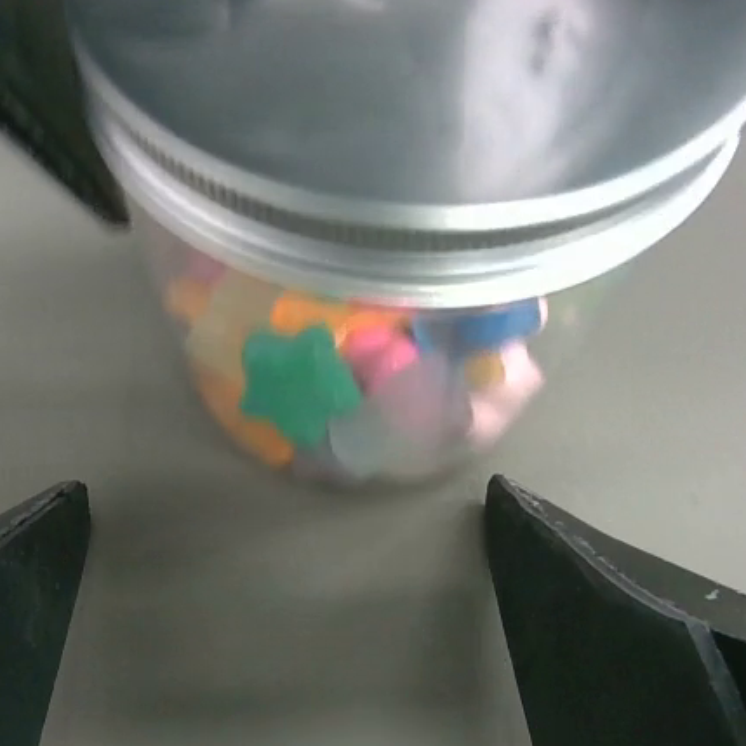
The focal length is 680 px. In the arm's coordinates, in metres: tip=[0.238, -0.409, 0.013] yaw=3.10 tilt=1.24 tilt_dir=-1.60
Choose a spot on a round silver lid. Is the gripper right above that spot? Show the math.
Round silver lid: pixel (440, 112)
Going straight down, the gripper lands at: (283, 500)
Error right in the picture ≈ 0.021 m
Error up in the picture ≈ 0.014 m
Picture right, in the arm's axes = (cos(yaw), sin(yaw)) = (cos(3.10), sin(3.10)) = (-0.999, 0.042)
Picture up, in the arm's axes = (-sin(yaw), cos(yaw)) = (-0.042, -0.999)
Move = error right * picture right + error up * picture up = 0.021 * (-0.999, 0.042) + 0.014 * (-0.042, -0.999) = (-0.022, -0.013) m
Goal = tip + move = (0.238, -0.409) + (-0.022, -0.013) = (0.216, -0.422) m
Length of the move = sqrt((-0.022)^2 + (-0.013)^2) = 0.026 m
Lined up (within 0.02 m)? 0.026 >= 0.02, so no
